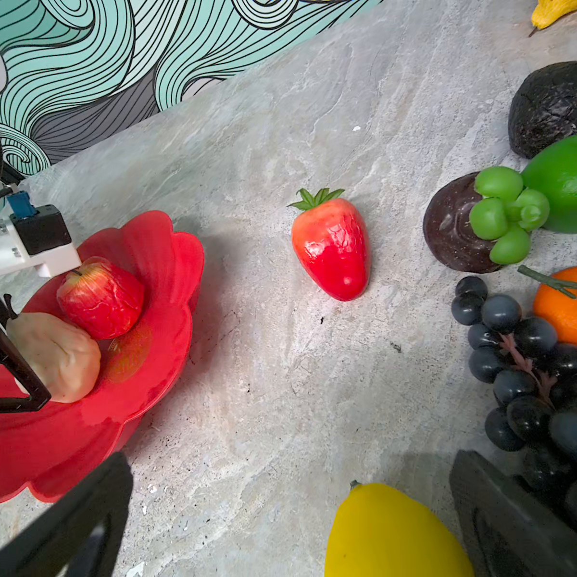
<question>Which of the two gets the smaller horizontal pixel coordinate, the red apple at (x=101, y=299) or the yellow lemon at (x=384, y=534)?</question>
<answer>the red apple</answer>
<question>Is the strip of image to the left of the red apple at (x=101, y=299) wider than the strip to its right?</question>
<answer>no</answer>
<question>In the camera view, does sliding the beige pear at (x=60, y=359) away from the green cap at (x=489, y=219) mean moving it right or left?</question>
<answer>left</answer>
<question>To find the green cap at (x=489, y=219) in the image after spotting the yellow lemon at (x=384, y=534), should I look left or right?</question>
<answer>right</answer>
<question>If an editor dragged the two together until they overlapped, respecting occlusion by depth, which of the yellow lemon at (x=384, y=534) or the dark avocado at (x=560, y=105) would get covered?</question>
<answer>the dark avocado</answer>
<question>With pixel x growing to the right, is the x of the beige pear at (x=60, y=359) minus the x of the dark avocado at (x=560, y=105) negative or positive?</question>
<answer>negative</answer>
